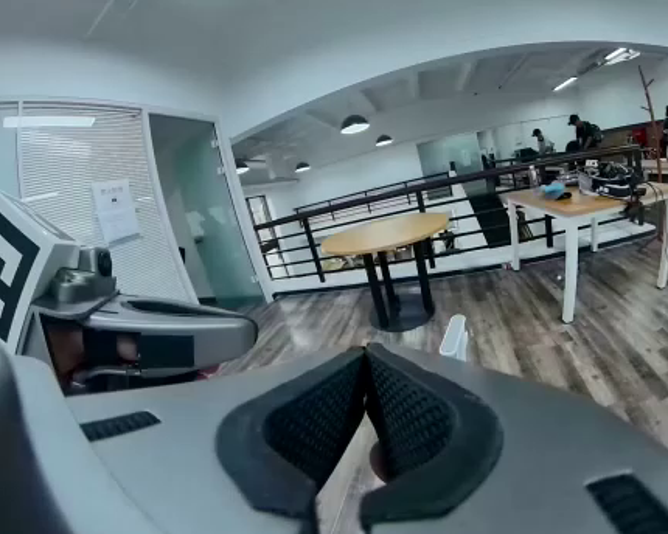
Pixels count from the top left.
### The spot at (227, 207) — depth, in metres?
about 2.67 m

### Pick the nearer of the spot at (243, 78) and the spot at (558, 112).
the spot at (243, 78)

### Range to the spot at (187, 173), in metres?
about 2.69 m

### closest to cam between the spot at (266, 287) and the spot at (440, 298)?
the spot at (440, 298)

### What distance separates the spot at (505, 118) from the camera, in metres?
about 4.12 m

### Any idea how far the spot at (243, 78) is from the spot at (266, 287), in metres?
about 2.57 m

